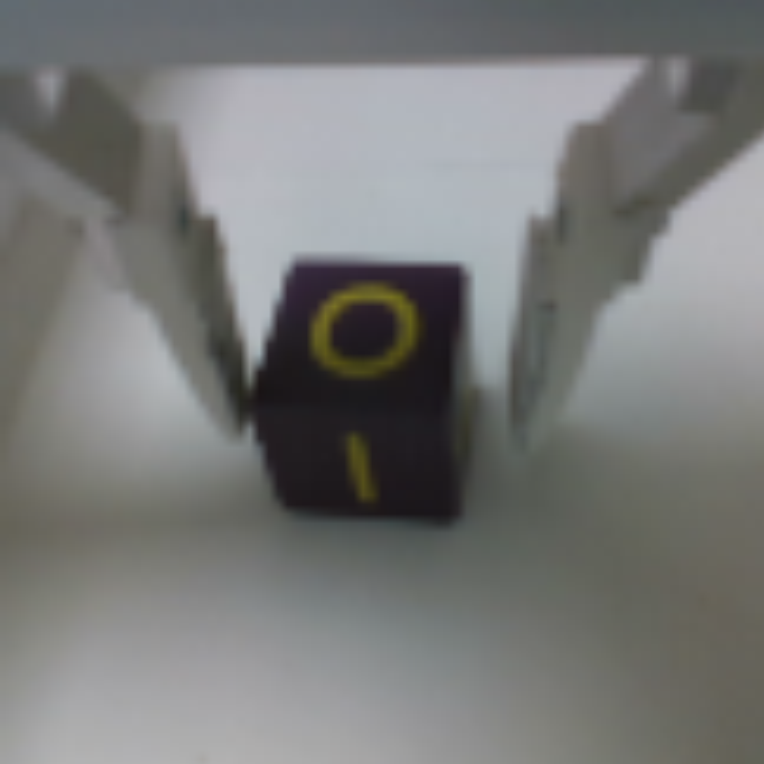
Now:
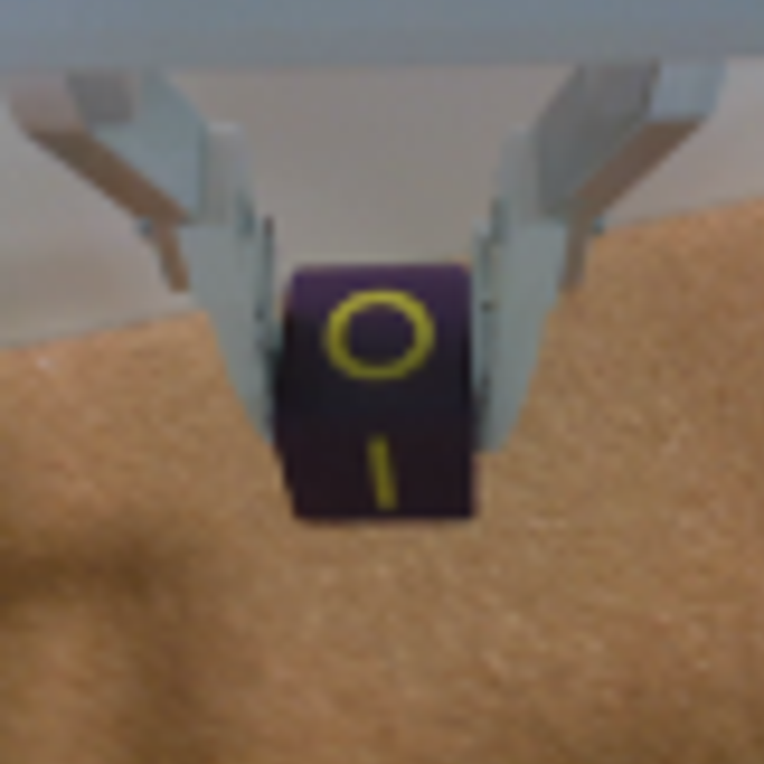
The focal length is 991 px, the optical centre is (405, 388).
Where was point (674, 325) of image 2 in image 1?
out of view
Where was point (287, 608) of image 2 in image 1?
out of view
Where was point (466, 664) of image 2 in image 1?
out of view
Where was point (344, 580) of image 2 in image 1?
out of view
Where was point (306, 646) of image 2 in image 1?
out of view
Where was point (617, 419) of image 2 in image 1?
out of view
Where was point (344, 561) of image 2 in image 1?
out of view
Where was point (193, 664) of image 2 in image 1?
out of view
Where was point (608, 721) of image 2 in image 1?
out of view
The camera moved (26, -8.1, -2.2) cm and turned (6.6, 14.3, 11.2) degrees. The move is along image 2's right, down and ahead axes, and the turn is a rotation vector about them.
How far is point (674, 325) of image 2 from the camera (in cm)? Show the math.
Same point in image 1: out of view, so can't triangulate
Depth by eye ~ 49.6 cm
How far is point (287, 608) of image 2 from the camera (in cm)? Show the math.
Same point in image 1: out of view, so can't triangulate
Depth by eye ~ 39.2 cm
